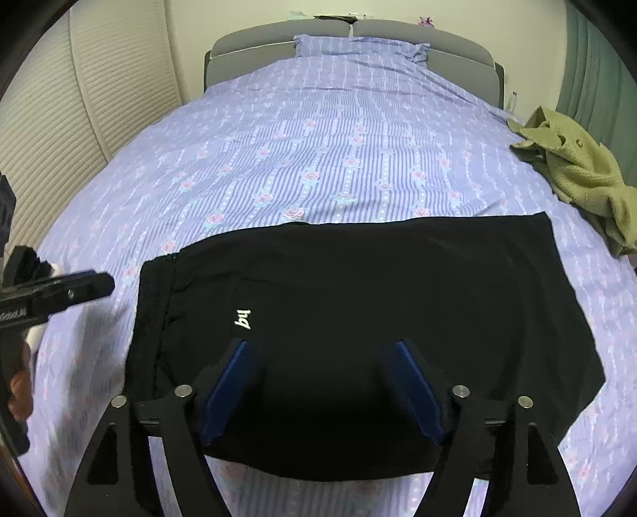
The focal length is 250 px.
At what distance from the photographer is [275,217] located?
0.280 metres

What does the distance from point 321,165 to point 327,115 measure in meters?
0.250

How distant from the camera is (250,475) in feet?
0.440

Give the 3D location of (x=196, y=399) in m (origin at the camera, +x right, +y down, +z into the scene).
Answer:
(-0.045, 0.044, 0.071)

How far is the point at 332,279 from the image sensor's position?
0.205 meters

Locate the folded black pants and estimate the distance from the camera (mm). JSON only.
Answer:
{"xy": [358, 286], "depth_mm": 201}

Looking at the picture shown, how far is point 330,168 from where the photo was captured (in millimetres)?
335

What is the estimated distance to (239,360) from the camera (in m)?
0.101

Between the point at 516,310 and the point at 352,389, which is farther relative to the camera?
the point at 516,310

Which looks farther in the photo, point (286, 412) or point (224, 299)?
point (224, 299)

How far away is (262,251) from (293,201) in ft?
0.342

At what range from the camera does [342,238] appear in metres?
0.229

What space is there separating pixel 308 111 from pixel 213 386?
612 mm

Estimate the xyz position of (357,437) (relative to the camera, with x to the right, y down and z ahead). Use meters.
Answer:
(0.024, 0.109, 0.139)

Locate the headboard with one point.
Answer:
[278,35]

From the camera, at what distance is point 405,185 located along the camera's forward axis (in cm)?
31.5

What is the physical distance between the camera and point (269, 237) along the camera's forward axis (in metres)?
0.230

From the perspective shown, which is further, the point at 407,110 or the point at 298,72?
the point at 298,72

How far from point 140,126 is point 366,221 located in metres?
1.836
